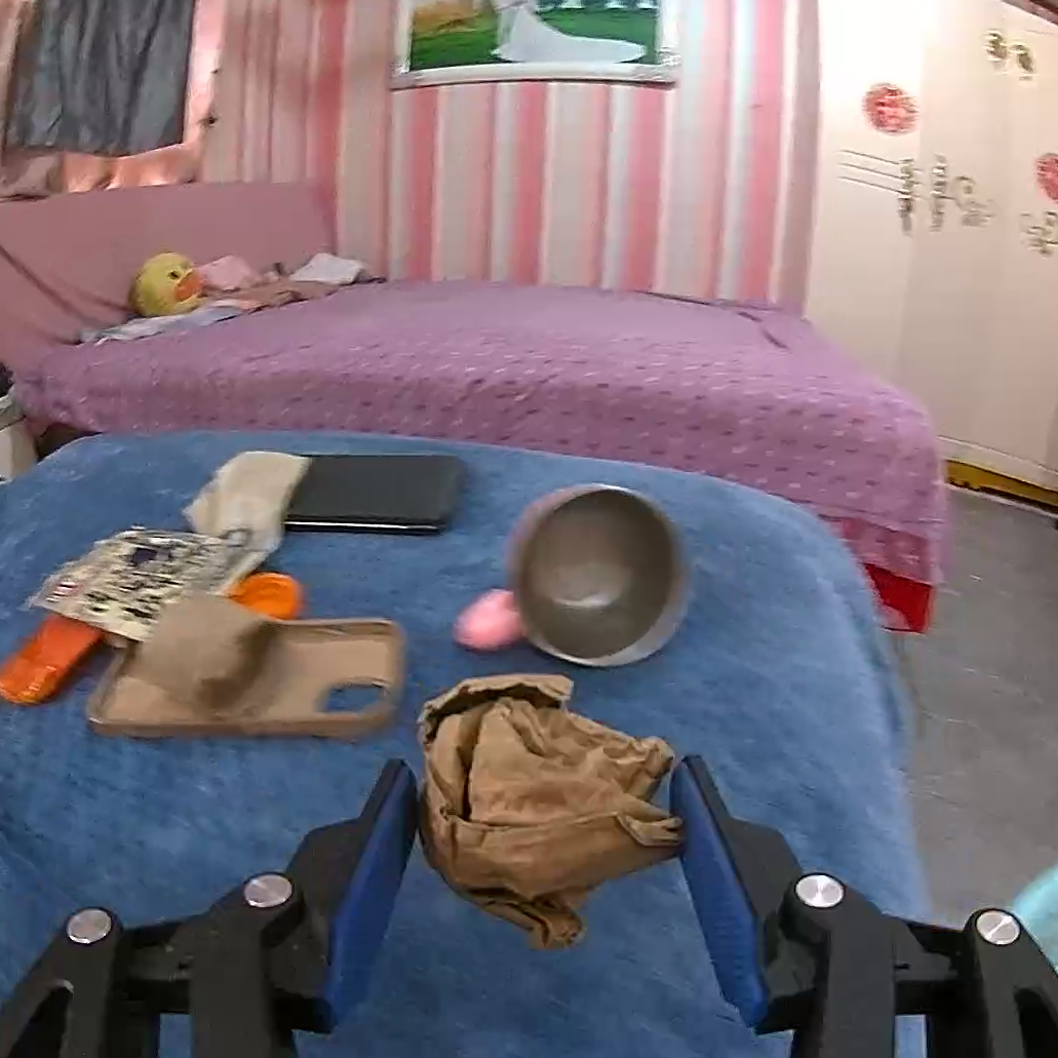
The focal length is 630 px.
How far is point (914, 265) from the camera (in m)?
1.746
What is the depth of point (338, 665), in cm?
28.1
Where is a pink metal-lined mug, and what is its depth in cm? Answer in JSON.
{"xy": [590, 577], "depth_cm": 32.5}
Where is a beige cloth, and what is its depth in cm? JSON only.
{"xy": [245, 497], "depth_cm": 37.2}
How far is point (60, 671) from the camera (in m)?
0.250
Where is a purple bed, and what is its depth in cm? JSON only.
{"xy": [496, 371], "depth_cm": 98.1}
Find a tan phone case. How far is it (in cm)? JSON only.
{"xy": [331, 691], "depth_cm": 26.7}
